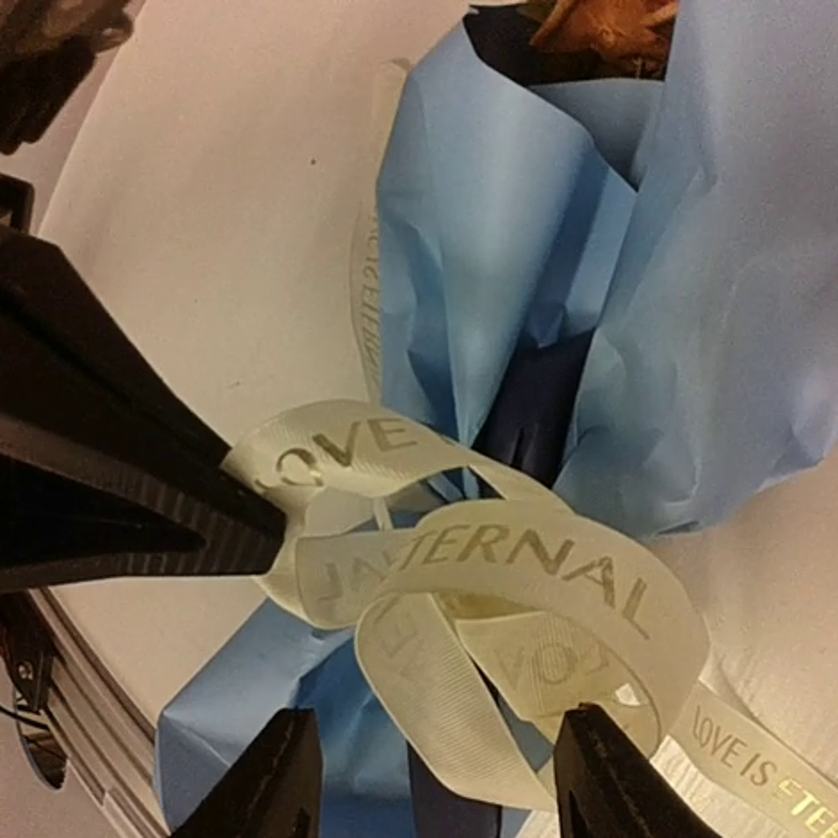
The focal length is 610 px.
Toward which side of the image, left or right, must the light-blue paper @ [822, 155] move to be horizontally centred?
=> Left.
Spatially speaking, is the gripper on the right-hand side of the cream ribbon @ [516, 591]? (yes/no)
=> No.
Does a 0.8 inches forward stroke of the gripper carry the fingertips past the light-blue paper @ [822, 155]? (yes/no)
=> No.
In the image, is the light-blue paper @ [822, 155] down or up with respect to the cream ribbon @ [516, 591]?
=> Up.
